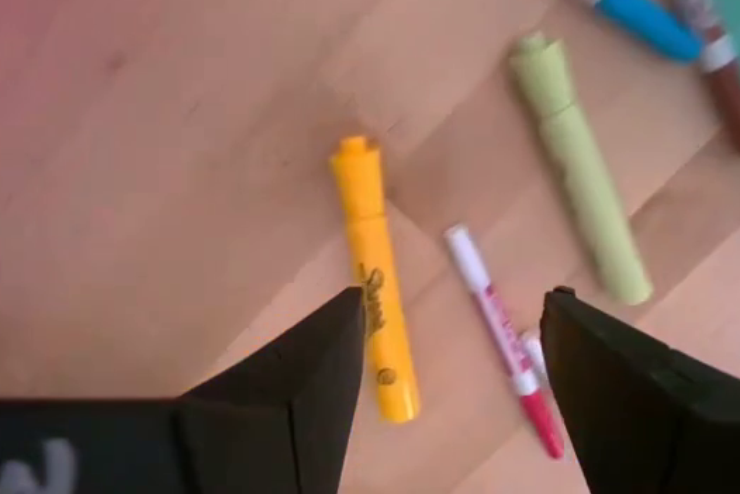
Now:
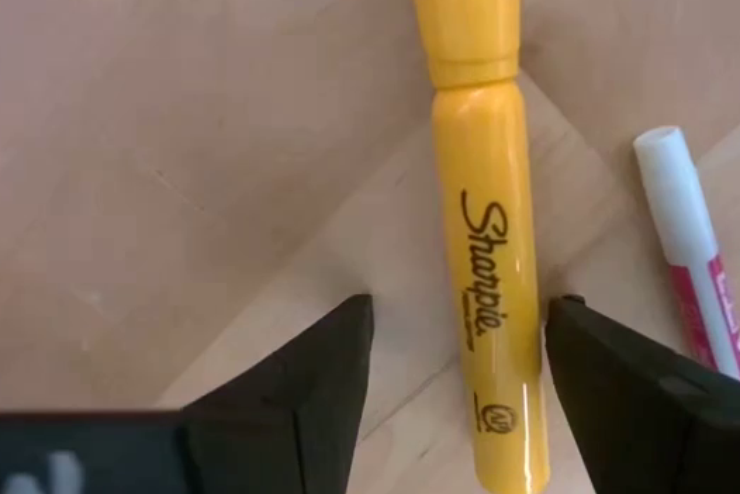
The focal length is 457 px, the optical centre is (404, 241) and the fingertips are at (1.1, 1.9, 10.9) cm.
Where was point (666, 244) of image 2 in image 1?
[465, 281]
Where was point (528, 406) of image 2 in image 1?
[403, 367]
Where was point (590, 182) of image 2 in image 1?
[427, 251]
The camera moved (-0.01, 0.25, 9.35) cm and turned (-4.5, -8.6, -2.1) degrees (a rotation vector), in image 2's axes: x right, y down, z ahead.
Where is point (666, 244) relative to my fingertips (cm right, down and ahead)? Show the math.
Match in image 1: (465, 281)
Lens distortion: small
Corrected for the turn = (465, 281) rotated by (4.5, 8.6, 2.1) degrees = (536, 249)
Shift in x = 536 − 666 = -130 px
Pixels from centre = 536 − 404 = 132 px
Depth = (focal length × move right − pixels from centre × move ahead) / shift = (457 × (-0.01) − 132 × 9.35) / (-130) = (-4.57 − 1234.2) / (-130) = -1238.77 / (-130) = 9.5 cm
Right of the camera = (x − centre x) × depth / focal length = (666 − 404) × 9.5 / 457 = 5.4 cm
Down from the camera = (y − centre y) × depth / focal length = (244 − 241) × 9.5 / 457 = 0.1 cm
Offset = (right, down, depth) − fingertips = (5.4, 0.1, 9.5) − (1.1, 1.9, 10.9) = (4.3, -1.8, -1.4) cm
Between the fingers? no
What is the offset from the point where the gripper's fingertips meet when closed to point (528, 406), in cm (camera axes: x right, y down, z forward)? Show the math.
Match in image 1: (403, 367)
Lens distortion: small
Corrected for the turn = (403, 367) rotated by (4.5, 8.6, 2.1) degrees = (468, 331)
Shift in y = 331 − 406 = -75 px
Pixels from centre = 331 − 241 = 90 px
Depth = (focal length × move down − pixels from centre × move ahead) / shift = (457 × 0.25 − 90 × 9.35) / (-75) = (114.25 − 841.5) / (-75) = -727.25 / (-75) = 9.7 cm
Right of the camera = (x − centre x) × depth / focal length = (528 − 404) × 9.7 / 457 = 2.6 cm
Down from the camera = (y − centre y) × depth / focal length = (406 − 241) × 9.7 / 457 = 3.5 cm
Offset = (right, down, depth) − fingertips = (2.6, 3.5, 9.7) − (1.1, 1.9, 10.9) = (1.5, 1.6, -1.2) cm
Between the fingers? maybe
